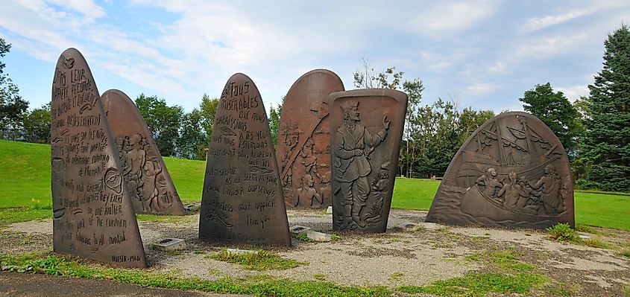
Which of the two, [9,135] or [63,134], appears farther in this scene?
[9,135]

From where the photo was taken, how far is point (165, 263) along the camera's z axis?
731 centimetres

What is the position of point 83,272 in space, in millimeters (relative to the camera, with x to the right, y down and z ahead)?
(-3334, 1796, 6453)

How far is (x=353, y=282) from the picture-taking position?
6402mm

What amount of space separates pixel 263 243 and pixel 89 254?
3122 millimetres

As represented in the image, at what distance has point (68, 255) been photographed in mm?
7270

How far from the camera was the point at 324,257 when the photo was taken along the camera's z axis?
811 cm

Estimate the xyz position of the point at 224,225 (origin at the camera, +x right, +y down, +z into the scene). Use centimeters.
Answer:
(-185, 157, 916)

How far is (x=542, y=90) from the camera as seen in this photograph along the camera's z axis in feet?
153

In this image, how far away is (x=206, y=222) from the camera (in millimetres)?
9398

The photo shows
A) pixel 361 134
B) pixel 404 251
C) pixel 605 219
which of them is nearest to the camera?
pixel 404 251

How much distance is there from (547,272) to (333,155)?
5590mm

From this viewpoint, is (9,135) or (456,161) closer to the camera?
(456,161)

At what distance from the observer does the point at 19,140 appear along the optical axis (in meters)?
57.0

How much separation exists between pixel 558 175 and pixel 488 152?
6.14 ft

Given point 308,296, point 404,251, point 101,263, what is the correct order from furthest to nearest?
point 404,251, point 101,263, point 308,296

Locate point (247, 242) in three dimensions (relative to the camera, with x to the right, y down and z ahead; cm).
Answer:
(-136, 188, 896)

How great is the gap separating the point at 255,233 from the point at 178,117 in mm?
54231

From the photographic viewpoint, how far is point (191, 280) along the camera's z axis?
6.24 m

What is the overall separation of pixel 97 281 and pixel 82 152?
90.1 inches

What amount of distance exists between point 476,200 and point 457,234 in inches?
71.6

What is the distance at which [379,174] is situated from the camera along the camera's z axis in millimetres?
11023

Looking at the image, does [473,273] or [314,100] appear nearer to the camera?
[473,273]
